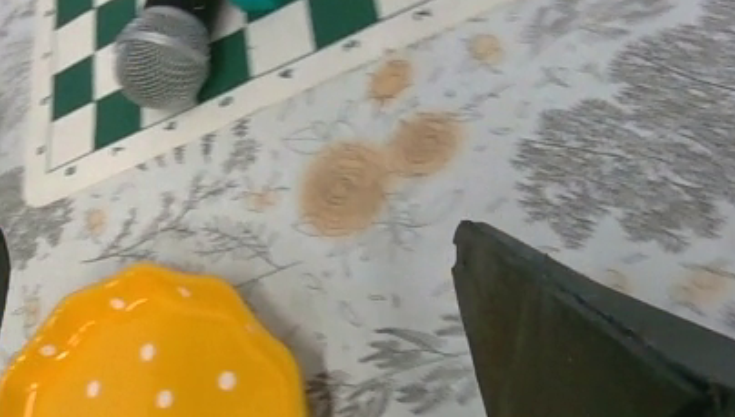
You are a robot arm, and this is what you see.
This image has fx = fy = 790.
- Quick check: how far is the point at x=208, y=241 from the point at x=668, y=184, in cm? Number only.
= 20.4
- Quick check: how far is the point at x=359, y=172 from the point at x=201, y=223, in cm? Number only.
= 8.8
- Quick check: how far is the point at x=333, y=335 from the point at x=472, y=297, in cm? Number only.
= 20.1
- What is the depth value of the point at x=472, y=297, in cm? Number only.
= 14.5
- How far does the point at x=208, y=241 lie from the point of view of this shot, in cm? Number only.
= 38.5
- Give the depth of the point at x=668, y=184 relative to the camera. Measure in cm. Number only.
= 30.2
